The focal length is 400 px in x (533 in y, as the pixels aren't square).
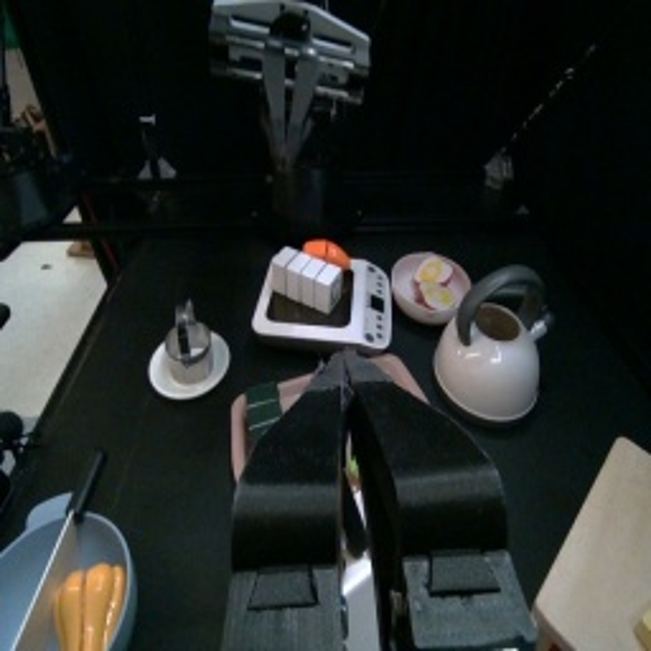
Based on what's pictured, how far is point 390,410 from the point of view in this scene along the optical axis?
0.100 meters

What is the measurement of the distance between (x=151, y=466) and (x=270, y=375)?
0.158 m

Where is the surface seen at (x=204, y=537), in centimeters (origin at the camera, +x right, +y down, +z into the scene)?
(-11.4, 14.9, 36.7)

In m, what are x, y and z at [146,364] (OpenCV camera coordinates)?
(-0.234, 0.040, 0.512)

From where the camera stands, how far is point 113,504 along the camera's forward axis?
386 millimetres

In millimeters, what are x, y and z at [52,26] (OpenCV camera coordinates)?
(-454, -367, 652)

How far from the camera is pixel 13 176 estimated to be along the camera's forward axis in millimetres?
641

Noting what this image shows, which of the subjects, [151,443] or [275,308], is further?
[275,308]

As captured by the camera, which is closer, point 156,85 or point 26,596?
point 26,596

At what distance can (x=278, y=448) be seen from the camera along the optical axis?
8.6 centimetres

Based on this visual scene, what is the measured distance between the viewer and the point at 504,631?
65 mm

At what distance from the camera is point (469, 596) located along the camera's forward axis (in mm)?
68

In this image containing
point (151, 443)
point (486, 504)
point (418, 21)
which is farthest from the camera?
point (418, 21)

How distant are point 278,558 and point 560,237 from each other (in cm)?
74.5

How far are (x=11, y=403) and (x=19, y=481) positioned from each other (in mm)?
1236

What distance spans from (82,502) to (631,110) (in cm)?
72.2

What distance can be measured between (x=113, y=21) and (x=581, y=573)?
86.9 centimetres

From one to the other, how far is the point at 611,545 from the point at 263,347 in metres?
0.402

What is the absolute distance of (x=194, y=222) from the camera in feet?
2.379

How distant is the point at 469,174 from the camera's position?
33.40 inches

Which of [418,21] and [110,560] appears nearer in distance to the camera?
[110,560]

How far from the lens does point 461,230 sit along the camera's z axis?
74.0 centimetres

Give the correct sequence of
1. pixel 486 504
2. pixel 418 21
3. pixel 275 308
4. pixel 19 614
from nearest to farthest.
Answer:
pixel 486 504, pixel 19 614, pixel 275 308, pixel 418 21
